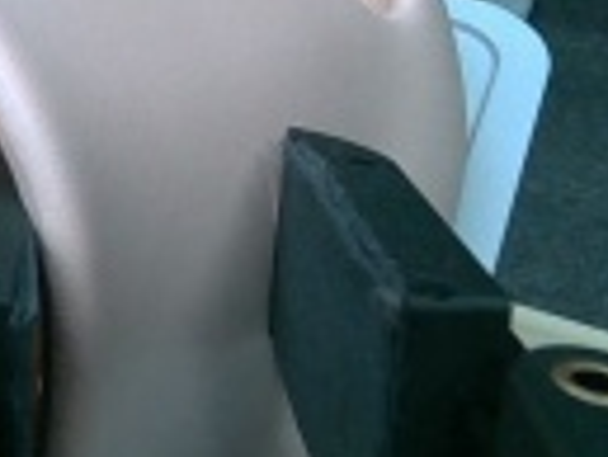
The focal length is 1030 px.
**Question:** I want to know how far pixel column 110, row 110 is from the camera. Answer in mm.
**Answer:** 93 millimeters.

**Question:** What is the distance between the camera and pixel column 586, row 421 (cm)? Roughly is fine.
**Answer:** 7 centimeters.

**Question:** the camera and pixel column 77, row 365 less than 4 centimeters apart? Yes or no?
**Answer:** No.

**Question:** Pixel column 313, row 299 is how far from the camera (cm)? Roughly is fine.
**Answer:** 10 centimeters.

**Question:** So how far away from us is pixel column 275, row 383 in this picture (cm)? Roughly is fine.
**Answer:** 13 centimeters.

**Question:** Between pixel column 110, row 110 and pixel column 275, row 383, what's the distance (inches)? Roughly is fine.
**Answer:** 2 inches.

